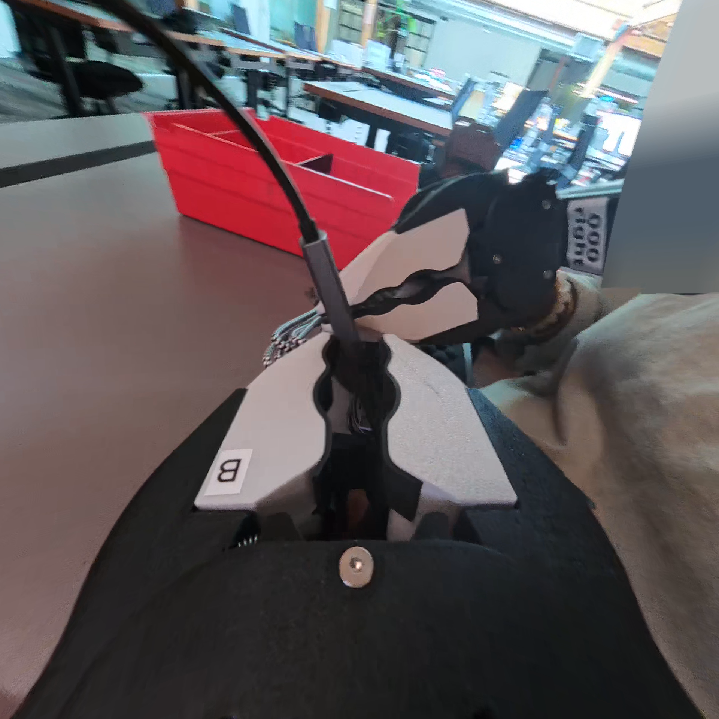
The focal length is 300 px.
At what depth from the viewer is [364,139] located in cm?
249.7

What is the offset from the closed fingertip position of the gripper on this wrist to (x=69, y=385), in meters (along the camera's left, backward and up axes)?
(0.191, -0.056, -0.027)

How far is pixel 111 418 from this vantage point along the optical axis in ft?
0.626

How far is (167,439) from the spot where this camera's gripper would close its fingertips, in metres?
0.142

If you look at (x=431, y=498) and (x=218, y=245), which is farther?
(x=218, y=245)

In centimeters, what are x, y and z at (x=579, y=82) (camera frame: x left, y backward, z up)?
(-340.9, -468.2, 429.8)

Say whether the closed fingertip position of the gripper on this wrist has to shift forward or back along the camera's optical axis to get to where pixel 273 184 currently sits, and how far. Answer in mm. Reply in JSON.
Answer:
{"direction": "forward", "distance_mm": 184}

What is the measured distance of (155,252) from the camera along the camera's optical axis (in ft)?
1.063

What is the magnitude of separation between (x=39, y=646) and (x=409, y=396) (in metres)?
0.179

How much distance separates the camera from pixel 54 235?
12.06 inches

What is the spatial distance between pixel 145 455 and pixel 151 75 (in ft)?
19.162

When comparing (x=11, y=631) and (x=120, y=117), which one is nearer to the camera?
(x=11, y=631)

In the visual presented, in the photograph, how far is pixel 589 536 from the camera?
5.7 centimetres

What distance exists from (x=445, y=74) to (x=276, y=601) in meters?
6.943

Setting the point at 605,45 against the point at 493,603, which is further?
the point at 605,45

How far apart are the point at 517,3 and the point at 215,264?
23.600ft

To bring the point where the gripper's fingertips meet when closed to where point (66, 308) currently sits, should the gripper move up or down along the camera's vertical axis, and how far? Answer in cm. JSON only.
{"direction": "up", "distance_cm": 3.2}

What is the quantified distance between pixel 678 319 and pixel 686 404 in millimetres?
64

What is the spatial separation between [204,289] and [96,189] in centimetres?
25.9

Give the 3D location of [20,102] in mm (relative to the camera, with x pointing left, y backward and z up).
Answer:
(2845, -2531, 2154)

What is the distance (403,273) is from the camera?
0.516ft

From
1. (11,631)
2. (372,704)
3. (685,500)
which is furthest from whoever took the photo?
(685,500)

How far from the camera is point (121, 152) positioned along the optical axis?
500 millimetres

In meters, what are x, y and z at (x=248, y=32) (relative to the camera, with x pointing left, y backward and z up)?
(1.327, -3.605, 3.914)

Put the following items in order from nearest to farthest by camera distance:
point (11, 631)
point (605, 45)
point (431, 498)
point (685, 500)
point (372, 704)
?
point (372, 704), point (431, 498), point (11, 631), point (685, 500), point (605, 45)

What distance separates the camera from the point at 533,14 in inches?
179.96

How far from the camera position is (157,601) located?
0.150 feet
